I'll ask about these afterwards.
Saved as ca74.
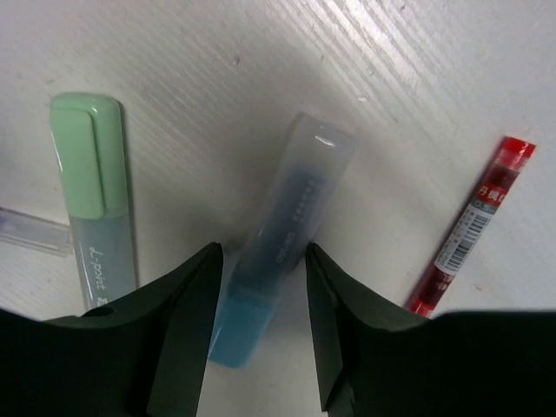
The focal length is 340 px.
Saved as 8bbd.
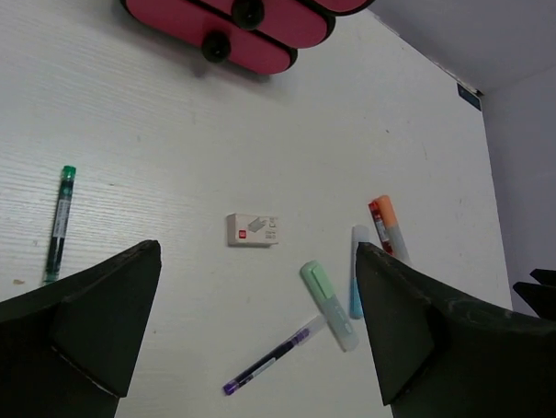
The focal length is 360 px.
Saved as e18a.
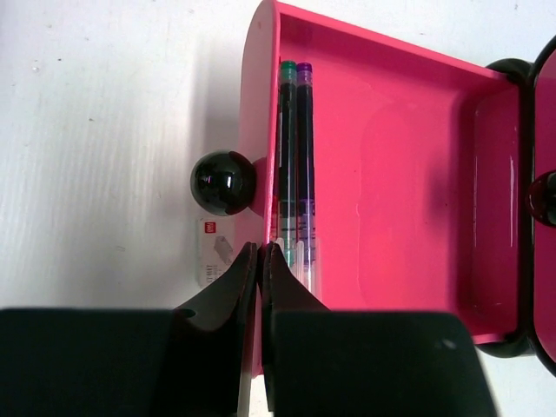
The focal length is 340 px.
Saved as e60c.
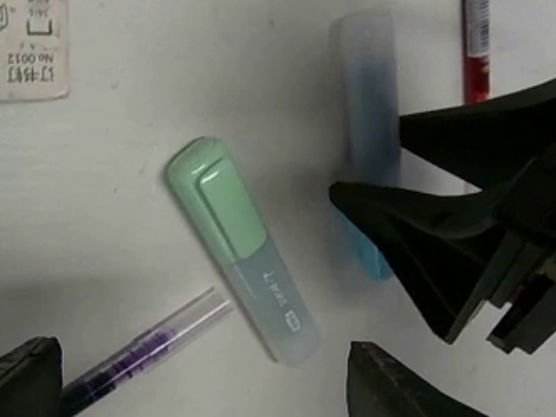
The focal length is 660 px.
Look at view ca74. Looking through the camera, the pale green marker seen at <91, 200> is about 129 millimeters away.
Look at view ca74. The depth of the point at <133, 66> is 124 millimeters.
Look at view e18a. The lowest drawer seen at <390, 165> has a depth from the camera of 218 millimeters.
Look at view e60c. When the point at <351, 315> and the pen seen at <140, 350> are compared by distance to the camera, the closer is the pen seen at <140, 350>.
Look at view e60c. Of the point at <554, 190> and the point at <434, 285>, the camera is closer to the point at <554, 190>.
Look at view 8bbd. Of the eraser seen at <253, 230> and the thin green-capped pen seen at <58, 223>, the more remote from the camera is the eraser.
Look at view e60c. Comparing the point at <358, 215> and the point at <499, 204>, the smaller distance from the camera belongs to the point at <499, 204>.
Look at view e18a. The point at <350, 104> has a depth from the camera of 209 millimeters.
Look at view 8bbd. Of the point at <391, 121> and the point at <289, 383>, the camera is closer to the point at <289, 383>.
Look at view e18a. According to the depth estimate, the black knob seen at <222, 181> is 148 millimeters from the camera.
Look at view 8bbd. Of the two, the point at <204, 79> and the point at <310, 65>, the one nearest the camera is the point at <204, 79>.
